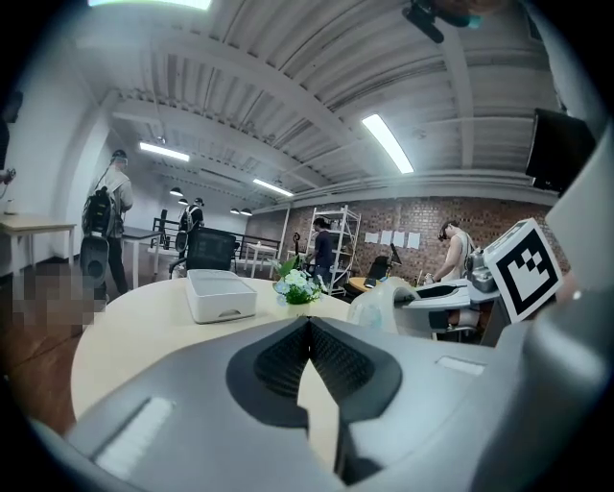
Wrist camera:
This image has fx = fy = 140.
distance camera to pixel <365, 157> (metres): 2.24
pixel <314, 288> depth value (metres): 0.46
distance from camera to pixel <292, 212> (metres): 5.18
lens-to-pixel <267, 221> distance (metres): 5.40
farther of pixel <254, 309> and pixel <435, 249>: pixel <435, 249>
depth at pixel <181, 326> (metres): 0.28
